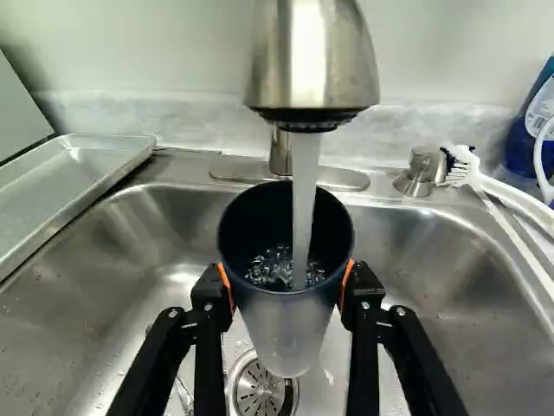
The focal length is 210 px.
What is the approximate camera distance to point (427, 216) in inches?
11.25

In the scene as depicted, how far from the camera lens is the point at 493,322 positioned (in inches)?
9.43

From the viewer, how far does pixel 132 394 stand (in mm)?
81

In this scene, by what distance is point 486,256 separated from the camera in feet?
0.822

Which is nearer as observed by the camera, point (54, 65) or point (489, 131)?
point (489, 131)

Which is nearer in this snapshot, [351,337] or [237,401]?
[237,401]

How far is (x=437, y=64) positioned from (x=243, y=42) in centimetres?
29.3

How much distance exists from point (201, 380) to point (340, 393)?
0.320 metres

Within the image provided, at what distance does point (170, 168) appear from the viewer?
0.365 meters

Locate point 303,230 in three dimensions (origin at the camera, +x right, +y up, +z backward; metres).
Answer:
(0.010, -0.008, -0.112)

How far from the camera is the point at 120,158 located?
388mm

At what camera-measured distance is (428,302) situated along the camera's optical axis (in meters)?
0.339

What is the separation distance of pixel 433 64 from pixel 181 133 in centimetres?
43.8

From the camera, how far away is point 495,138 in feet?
1.051

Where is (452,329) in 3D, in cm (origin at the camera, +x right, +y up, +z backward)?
(24.1, -16.3, -29.3)

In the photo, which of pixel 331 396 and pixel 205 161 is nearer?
pixel 331 396

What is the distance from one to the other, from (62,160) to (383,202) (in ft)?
1.974

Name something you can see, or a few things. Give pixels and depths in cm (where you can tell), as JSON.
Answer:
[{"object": "metal faucet handle", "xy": [420, 170], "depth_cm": 28.1}, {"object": "shallow silver metal tray", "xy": [74, 178], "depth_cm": 36.3}, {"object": "round metal drain strainer", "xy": [258, 391], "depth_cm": 31.3}, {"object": "blue bottle", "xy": [530, 143]}]
